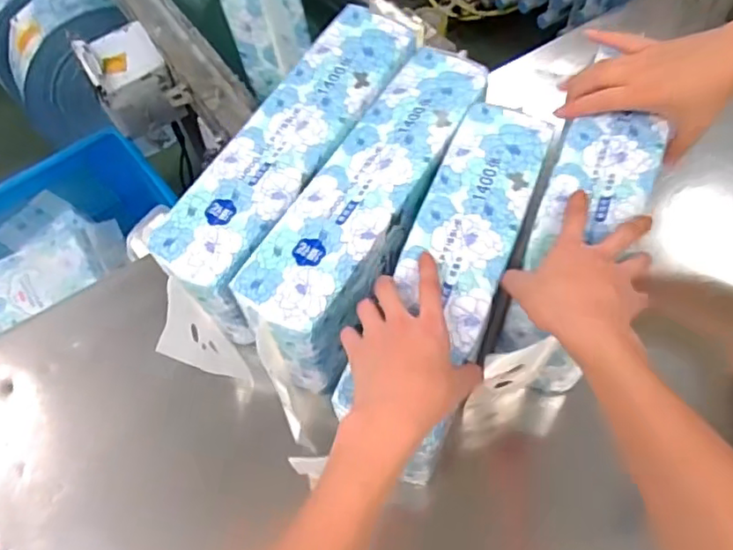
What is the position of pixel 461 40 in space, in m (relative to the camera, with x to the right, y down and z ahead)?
(0.296, -0.733, 1.869)

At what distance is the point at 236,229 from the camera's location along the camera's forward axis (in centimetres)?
54.4

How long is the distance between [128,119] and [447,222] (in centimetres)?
61.9

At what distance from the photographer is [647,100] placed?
0.573 meters

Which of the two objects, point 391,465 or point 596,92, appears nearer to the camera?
point 391,465

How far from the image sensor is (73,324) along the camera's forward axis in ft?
2.257

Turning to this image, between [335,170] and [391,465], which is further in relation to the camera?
[335,170]

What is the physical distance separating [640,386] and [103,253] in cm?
107.0

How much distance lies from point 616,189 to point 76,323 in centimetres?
59.4

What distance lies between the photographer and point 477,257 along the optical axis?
1.707ft

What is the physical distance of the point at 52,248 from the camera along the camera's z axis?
1.142m

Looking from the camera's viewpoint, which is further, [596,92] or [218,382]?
[218,382]

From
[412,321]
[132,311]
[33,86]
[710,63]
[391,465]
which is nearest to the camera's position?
[391,465]

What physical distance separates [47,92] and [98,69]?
0.709 m

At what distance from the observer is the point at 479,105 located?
1.958ft

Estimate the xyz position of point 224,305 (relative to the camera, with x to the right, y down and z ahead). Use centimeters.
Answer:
(-13.1, 2.8, 55.3)

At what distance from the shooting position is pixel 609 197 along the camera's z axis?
539 millimetres

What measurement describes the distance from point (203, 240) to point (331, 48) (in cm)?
24.2

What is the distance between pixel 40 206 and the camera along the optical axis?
48.34 inches

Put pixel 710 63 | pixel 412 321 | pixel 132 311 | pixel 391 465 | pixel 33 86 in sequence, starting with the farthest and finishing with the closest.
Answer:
1. pixel 33 86
2. pixel 132 311
3. pixel 710 63
4. pixel 412 321
5. pixel 391 465

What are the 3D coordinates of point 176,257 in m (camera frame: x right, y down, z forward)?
(-0.170, -0.015, 0.536)

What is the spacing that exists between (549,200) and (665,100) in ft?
0.505

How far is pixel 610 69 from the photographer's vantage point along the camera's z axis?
22.82 inches
